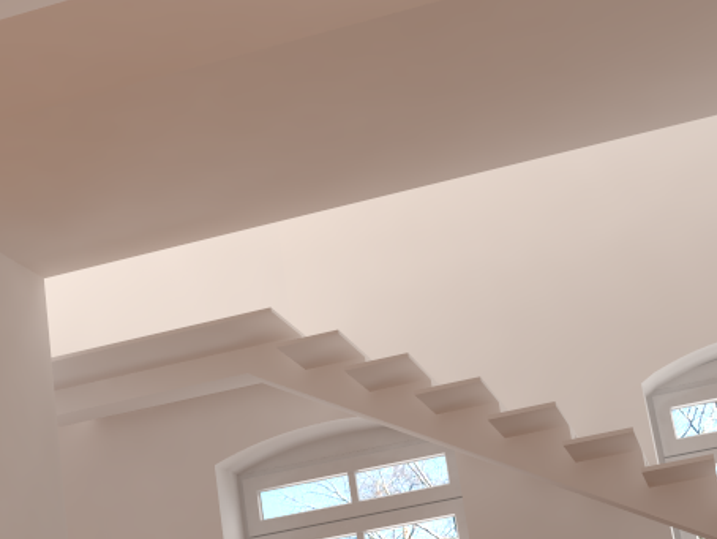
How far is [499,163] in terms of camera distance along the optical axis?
6167 mm

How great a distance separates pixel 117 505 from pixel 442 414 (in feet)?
6.83

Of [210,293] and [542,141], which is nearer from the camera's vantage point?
[542,141]

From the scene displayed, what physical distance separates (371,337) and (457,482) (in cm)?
90

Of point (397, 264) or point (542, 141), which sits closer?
point (542, 141)

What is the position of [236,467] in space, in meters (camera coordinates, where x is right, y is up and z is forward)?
(-0.67, -1.09, 7.66)

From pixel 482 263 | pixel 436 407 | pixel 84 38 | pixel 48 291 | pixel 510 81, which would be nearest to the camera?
pixel 84 38

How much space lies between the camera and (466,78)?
211 inches

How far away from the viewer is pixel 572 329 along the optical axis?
7.16 metres

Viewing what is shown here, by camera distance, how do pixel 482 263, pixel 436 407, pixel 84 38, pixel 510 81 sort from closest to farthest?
pixel 84 38, pixel 510 81, pixel 436 407, pixel 482 263

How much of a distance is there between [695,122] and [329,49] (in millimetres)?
2959

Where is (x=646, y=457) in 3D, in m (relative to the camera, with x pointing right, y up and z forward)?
(1.43, -0.93, 6.87)

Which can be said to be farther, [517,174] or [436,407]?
[517,174]

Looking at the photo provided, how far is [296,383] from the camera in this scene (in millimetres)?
6764

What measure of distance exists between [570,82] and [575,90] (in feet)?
0.27

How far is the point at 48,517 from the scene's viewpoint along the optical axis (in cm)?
611

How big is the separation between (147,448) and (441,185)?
2.14 m

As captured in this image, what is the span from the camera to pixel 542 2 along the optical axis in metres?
4.91

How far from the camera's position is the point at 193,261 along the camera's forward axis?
309 inches

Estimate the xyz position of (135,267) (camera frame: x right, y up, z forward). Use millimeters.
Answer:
(-1260, 5, 7940)

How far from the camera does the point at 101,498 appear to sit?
7.59 metres

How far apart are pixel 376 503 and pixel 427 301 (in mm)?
1131

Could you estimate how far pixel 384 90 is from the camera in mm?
5355
